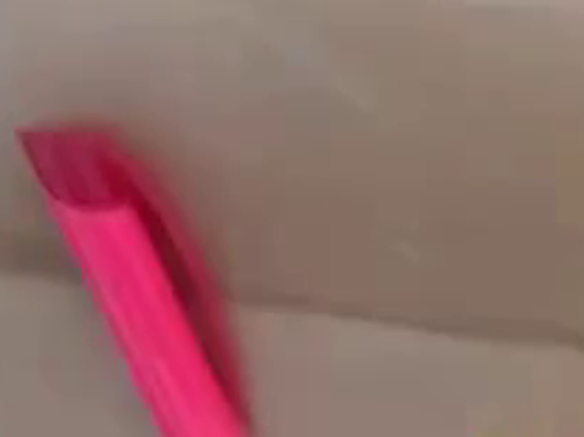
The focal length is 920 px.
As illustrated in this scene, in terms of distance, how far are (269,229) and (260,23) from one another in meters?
0.029

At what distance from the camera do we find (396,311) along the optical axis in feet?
0.458

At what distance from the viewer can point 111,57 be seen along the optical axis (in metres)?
0.129

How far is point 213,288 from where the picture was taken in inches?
5.45

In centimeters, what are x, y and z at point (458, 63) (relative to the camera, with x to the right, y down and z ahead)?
(2.1, -2.0, 12.9)

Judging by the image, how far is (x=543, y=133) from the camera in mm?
132

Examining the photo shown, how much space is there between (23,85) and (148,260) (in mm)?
31

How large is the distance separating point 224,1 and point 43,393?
67 millimetres

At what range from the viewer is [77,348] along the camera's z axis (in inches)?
5.58

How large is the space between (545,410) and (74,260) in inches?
2.97

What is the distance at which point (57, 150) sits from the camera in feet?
0.427

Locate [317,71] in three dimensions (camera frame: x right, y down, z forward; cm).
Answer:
(0.3, -2.0, 13.0)

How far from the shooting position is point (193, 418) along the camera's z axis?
0.135m

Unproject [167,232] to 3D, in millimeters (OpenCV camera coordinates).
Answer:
(-19, 2, 136)

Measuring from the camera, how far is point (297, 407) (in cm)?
14.4

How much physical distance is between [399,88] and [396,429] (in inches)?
2.08

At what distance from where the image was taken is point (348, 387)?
0.469 feet

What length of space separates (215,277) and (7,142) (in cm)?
3.7
